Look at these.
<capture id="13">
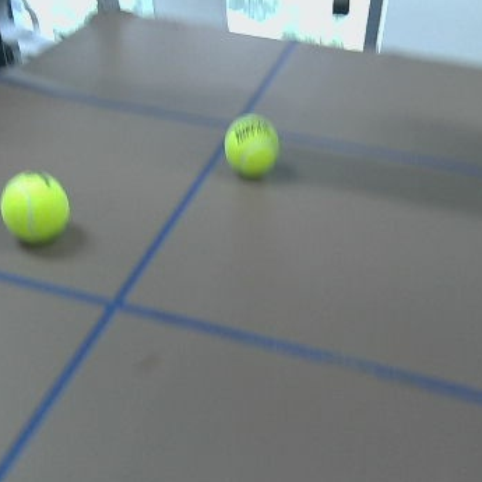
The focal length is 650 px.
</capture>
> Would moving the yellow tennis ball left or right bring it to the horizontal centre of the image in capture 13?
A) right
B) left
A
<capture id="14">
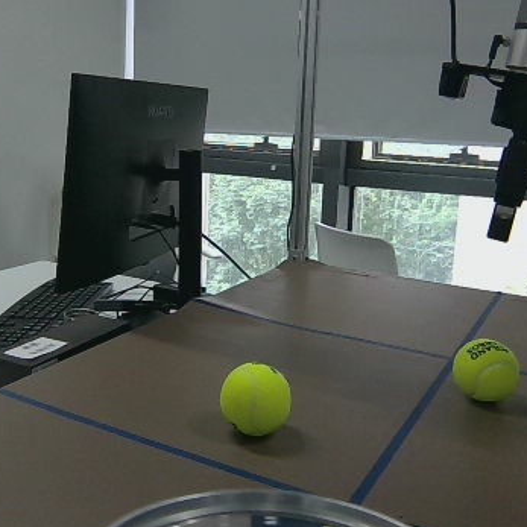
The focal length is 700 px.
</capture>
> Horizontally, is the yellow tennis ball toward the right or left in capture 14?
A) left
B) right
B
